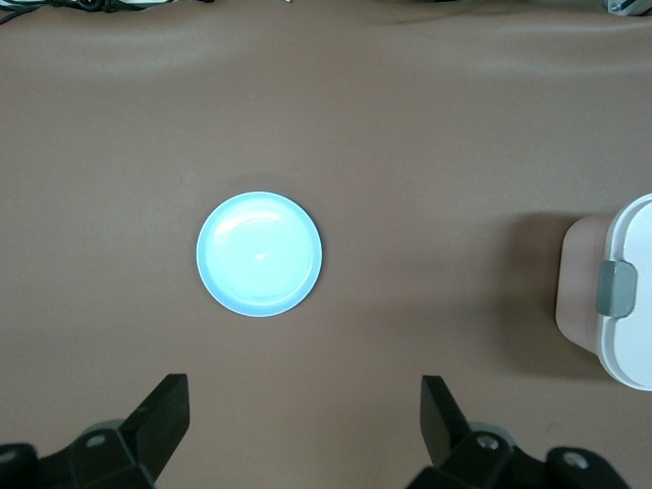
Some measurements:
Tell me the distance between the camera and the point at [149, 152]. Report lengths in cm.
=> 59.5 centimetres
How far is the point at [400, 140] located from the point at [175, 222]? Report lengths in cm.
=> 36.4 centimetres
From the camera, how far is the point at [137, 30]? Report lengths in cm.
=> 58.9 centimetres
Estimate how far from the lens the point at [281, 403] is. Report lengths in cm.
=> 61.1 centimetres
How far into the scene is the point at [211, 347], counting from the camera? Report lengths in cm.
=> 60.6 centimetres
Based on this photo, what's the distance between the point at [556, 129] and the point at [137, 30]? Report lengths in cm.
=> 65.5 centimetres
